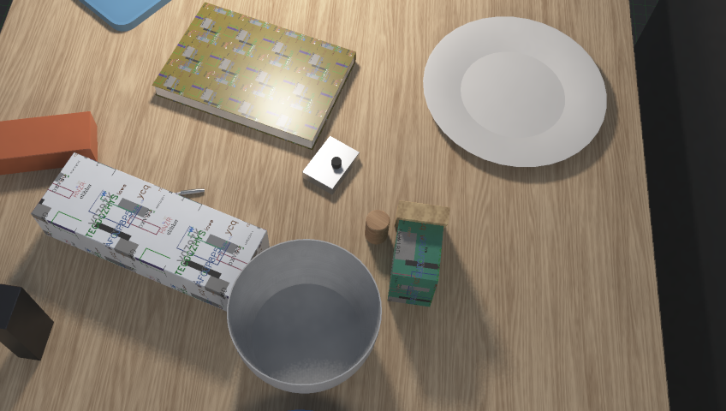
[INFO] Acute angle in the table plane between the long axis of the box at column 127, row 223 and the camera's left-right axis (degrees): 23 degrees
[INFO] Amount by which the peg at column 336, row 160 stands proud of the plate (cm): 1cm
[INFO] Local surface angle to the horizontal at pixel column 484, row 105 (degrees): 0 degrees
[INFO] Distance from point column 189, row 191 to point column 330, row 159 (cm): 18cm
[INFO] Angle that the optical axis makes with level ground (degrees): 62 degrees
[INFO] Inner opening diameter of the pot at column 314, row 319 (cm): 16cm
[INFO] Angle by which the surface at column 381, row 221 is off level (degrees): 0 degrees
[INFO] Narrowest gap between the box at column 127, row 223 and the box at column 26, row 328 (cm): 9cm
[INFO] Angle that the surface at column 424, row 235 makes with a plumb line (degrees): 90 degrees
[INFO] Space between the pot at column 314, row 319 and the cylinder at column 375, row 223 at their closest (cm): 6cm
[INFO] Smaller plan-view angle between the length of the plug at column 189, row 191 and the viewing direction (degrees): 77 degrees
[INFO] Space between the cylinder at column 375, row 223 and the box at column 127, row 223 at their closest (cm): 12cm
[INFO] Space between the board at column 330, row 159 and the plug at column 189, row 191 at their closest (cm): 12cm
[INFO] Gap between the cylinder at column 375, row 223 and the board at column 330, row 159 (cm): 6cm
